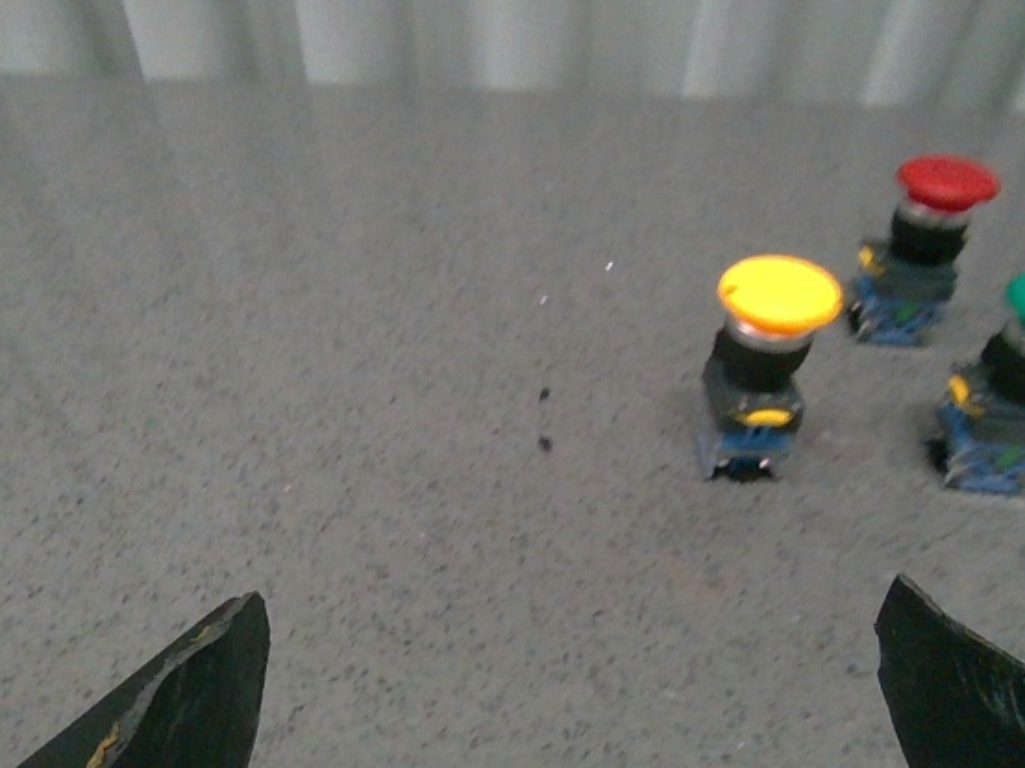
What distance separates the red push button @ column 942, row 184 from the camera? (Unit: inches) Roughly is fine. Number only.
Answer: 12
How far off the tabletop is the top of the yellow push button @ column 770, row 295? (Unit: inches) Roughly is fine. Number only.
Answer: 3
